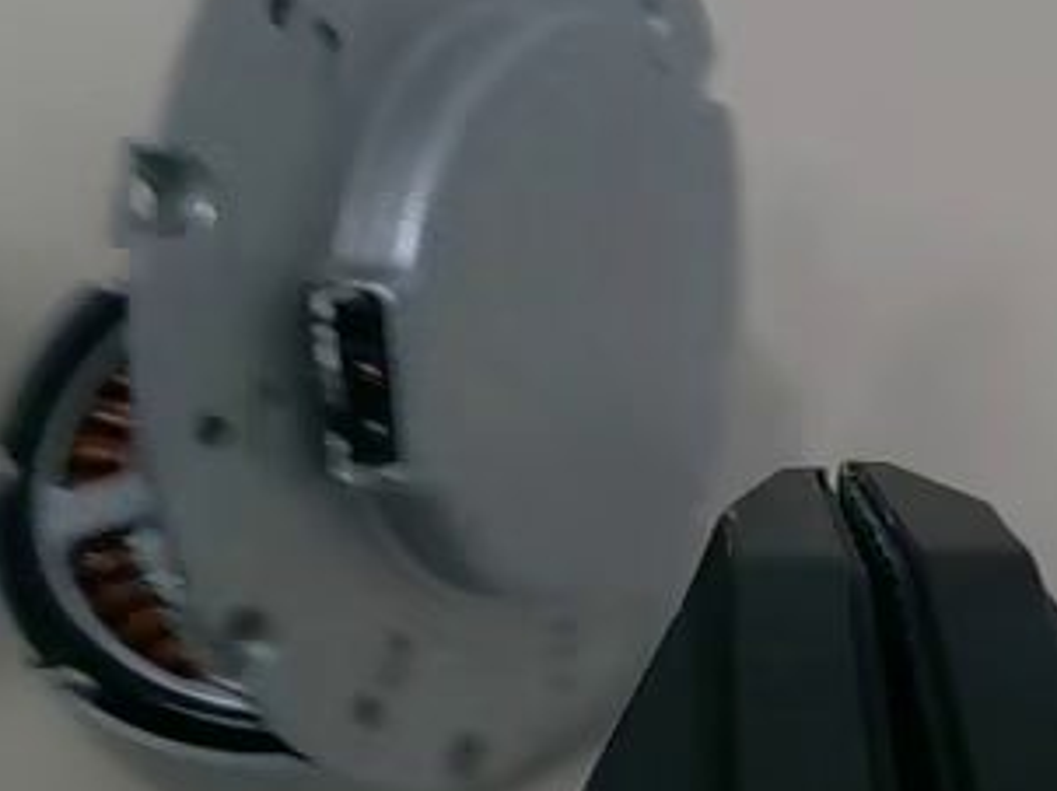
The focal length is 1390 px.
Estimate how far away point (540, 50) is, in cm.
13.2
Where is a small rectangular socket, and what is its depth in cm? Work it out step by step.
Position in the image: (358, 379)
Opposite edges: (345, 286), (363, 471)
Size in the image = √((363 − 345)² + (471 − 286)²) = 186 px
Real size ≈ 1.6 cm
Distance = focal length × real size ÷ size in the image = 1390 × 1.6 ÷ 186 = 12.0 cm
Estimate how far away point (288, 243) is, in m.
0.117
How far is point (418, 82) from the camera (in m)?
0.124
